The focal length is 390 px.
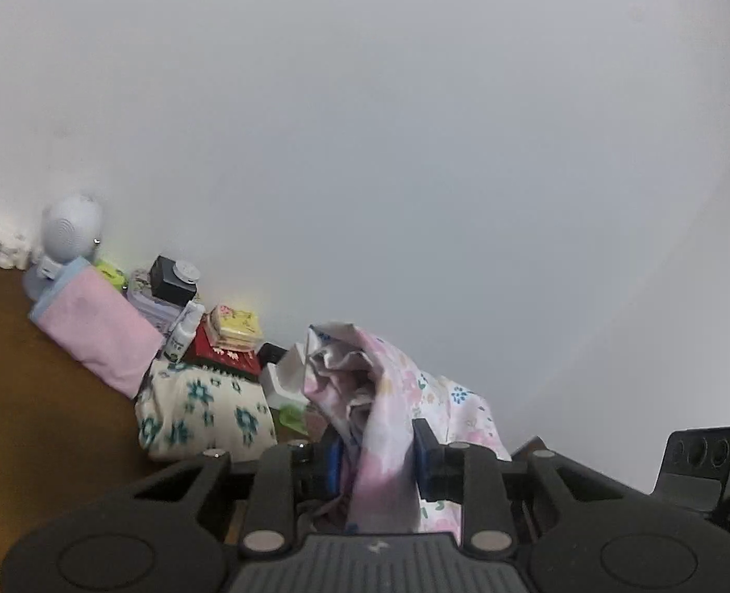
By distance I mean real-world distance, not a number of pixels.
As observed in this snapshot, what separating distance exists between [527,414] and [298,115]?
3.501 ft

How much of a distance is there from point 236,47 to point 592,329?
110.9cm

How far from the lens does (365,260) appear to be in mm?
613

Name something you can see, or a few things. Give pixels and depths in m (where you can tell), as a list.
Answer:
- folded pink cloth (99, 335): 0.347 m
- pink floral garment (385, 419)
- round speaker (70, 232): 0.336 m
- brown table (26, 408)

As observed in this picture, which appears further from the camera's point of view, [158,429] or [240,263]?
[240,263]

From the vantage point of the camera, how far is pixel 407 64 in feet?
1.468

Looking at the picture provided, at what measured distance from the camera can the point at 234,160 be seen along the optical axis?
17.62 inches

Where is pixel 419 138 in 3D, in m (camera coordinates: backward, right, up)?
(-0.520, 0.075, 0.227)

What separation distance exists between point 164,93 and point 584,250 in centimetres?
85.5

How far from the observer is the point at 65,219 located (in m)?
0.331

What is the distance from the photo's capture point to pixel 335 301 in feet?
2.086

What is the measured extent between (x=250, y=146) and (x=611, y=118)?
655 millimetres

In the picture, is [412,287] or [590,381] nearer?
[412,287]

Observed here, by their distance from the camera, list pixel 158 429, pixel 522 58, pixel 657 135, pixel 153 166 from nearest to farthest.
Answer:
pixel 158 429 < pixel 153 166 < pixel 522 58 < pixel 657 135

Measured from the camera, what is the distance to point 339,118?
0.466m

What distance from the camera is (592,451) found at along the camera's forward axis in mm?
906

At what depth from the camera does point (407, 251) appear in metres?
0.632

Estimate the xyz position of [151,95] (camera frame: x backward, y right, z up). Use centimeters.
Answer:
(-35.4, -24.8, 23.7)
